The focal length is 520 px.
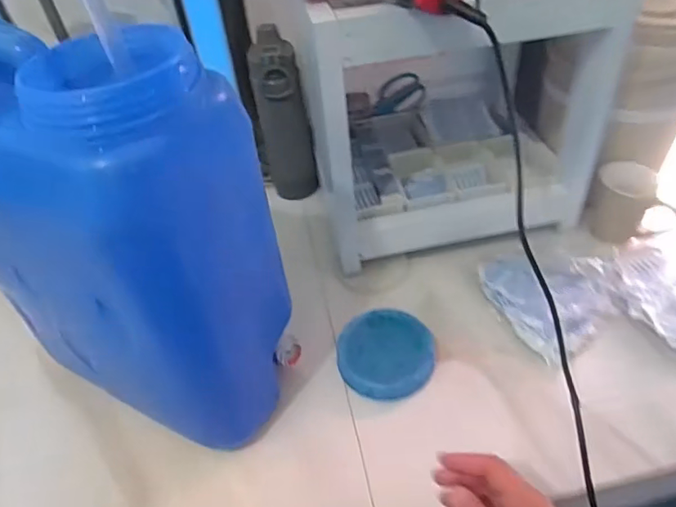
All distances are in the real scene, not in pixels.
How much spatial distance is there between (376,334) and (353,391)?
3.03 inches

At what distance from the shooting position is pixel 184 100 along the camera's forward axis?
354mm

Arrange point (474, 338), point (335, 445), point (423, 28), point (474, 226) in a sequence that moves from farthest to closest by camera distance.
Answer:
point (474, 226) → point (474, 338) → point (335, 445) → point (423, 28)

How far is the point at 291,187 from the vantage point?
88.8 cm

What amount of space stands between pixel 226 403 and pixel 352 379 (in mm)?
166

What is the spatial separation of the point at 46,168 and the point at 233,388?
0.263 meters

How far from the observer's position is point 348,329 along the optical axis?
2.157 ft

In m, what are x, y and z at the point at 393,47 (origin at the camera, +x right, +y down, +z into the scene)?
(0.059, -0.218, 0.546)

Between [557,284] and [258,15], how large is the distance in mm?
574

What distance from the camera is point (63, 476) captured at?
22.80 inches

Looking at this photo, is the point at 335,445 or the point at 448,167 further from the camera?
the point at 448,167

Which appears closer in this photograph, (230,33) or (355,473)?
(355,473)

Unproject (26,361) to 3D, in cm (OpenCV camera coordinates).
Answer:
(-40.5, 14.0, 69.2)

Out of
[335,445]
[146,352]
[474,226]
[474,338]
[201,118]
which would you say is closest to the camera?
[201,118]

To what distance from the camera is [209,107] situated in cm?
37.3

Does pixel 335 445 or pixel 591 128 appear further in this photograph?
pixel 591 128

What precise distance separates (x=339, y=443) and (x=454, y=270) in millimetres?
288

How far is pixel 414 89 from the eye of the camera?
86.8 cm

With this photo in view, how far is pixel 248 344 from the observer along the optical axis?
1.631 ft

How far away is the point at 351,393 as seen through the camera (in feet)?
2.037

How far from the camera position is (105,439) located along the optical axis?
0.599 m

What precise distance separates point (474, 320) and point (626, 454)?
222mm

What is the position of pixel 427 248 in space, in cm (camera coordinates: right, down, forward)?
(13.1, -0.8, 75.1)
